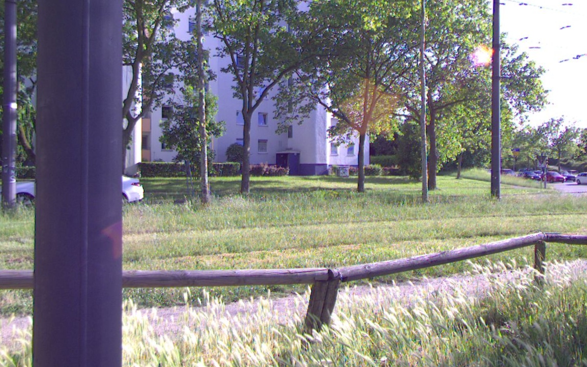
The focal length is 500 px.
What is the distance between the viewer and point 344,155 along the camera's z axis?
5998 centimetres

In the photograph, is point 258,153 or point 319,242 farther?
point 258,153

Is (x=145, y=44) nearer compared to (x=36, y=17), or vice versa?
(x=36, y=17)

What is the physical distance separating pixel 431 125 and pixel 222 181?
15.5 meters

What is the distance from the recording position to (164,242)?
829 centimetres

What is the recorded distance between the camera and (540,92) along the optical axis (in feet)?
107

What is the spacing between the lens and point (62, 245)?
743cm

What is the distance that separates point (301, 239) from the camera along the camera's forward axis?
8.97 metres

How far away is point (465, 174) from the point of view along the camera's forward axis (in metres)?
56.0

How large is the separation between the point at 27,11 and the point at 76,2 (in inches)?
6.8

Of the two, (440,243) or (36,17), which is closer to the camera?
(36,17)

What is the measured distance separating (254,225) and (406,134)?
132 ft

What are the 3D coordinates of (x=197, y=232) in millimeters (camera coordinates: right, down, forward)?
(-1849, 904, 9628)

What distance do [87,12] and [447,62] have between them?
3219 cm

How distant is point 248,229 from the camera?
10.7 m

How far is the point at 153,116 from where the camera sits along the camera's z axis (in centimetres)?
4551

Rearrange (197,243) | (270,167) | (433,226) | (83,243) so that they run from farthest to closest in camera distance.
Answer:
(270,167) → (433,226) → (197,243) → (83,243)

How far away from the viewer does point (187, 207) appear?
1193 cm

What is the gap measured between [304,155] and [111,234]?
42689 mm

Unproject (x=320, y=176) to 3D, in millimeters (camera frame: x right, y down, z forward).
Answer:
(2257, -583, 42307)

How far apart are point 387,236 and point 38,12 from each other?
8200mm

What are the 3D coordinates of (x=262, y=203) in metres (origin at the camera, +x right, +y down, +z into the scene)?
(-0.98, 0.60, 15.66)

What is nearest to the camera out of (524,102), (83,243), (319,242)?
(83,243)
